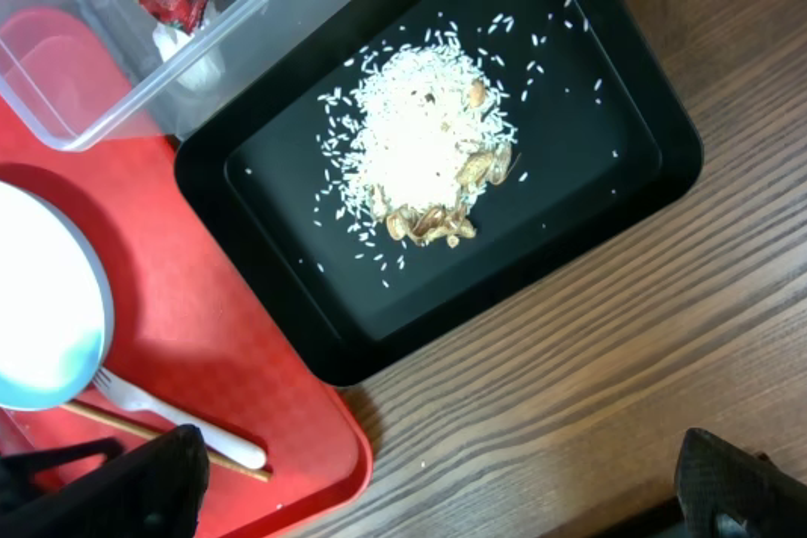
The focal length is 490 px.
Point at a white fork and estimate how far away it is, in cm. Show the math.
Location: (132, 399)
Edge pixels: (93, 379), (265, 465)
Size in the image = √((265 - 93)² + (465 - 379)²) = 192 px
Actual size ≈ 15.4 cm
Distance from the camera = focal length · actual size / size in the image = 490 · 15.4 / 192 = 39.3 cm
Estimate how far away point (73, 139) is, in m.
0.238
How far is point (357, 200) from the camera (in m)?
0.327
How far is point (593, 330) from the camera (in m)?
0.330
